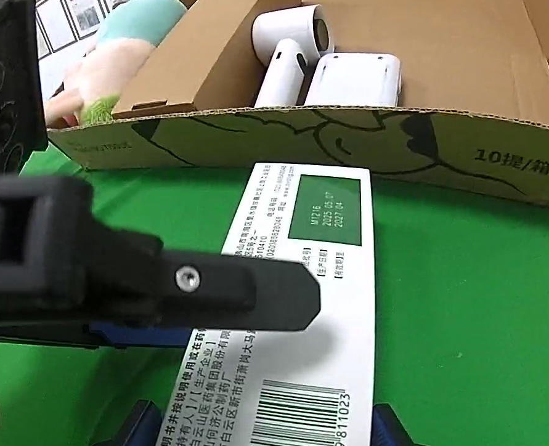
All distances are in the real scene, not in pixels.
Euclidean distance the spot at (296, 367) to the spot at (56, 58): 227.4 cm
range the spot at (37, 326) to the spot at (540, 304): 22.5 cm
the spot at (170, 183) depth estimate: 28.6 cm
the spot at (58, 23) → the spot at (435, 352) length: 218.9 cm
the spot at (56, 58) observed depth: 173.8 cm
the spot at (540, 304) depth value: 14.9 cm
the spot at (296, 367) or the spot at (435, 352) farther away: The spot at (435, 352)
